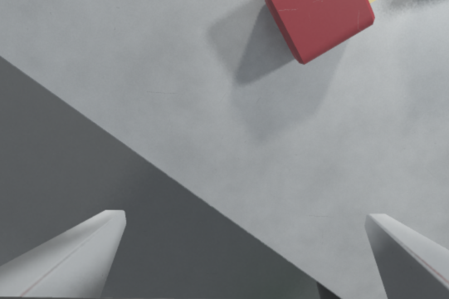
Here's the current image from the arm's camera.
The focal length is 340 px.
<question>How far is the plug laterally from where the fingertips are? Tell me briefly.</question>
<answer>4.2 centimetres to the right, approximately.</answer>
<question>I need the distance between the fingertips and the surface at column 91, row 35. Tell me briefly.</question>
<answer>17.9 centimetres, roughly.</answer>
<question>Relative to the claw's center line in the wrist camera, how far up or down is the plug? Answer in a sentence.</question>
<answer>I'd say 6.7 centimetres up.</answer>
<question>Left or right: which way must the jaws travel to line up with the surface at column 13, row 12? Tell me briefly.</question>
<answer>Left!</answer>
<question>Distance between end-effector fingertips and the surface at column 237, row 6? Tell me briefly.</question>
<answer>My estimate: 15.4 centimetres.</answer>
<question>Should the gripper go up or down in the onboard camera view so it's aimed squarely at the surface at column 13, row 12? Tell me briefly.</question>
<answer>Up, in the camera frame.</answer>
